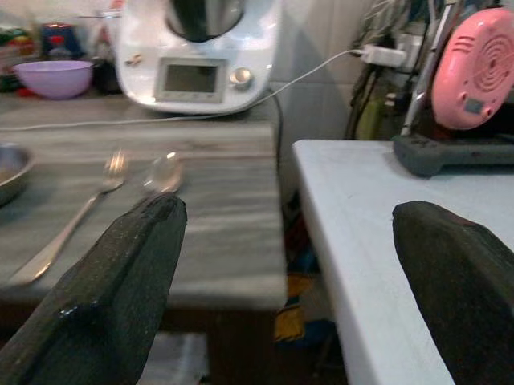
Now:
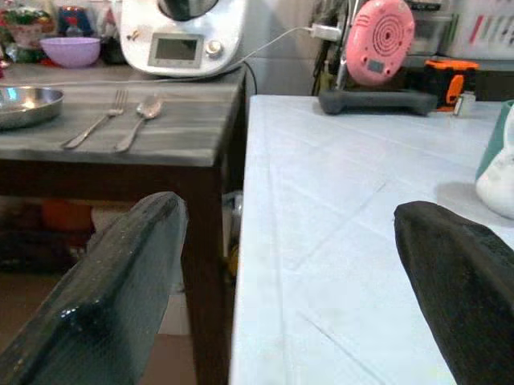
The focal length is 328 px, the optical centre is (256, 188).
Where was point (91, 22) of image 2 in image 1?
[80, 42]
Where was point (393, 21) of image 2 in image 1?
[502, 44]
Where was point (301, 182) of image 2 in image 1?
out of view
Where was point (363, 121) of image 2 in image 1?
[476, 191]
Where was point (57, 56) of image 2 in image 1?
[36, 85]
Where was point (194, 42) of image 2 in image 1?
[215, 69]
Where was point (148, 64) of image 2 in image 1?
[155, 97]
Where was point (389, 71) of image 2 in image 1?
[489, 112]
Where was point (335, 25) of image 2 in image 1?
[392, 46]
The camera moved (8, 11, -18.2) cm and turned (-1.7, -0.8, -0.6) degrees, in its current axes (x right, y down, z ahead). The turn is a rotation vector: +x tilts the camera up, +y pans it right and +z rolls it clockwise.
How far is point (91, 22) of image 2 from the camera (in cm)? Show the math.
Same point in image 1: (80, 42)
Lens distortion: small
Corrected for the turn = (80, 42) rotated by (1.7, 0.8, 0.6) degrees = (85, 29)
Shift in y = 29 - 22 = 7 px, too small to triangulate
Depth ~ 96.8 cm
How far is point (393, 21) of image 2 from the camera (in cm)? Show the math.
Same point in image 1: (502, 44)
Lens distortion: small
Corrected for the turn = (502, 44) rotated by (1.7, 0.8, 0.6) degrees = (514, 33)
Shift in x = 514 - 393 = 121 px
Pixels from centre = 514 - 256 = 258 px
Depth = (focal length * move right - pixels from centre * move ahead) / shift = (328 * 8 - 258 * (-18.2)) / 121 = (2624 - (-4695.6)) / 121 = 7319.6 / 121 = 60.5 cm
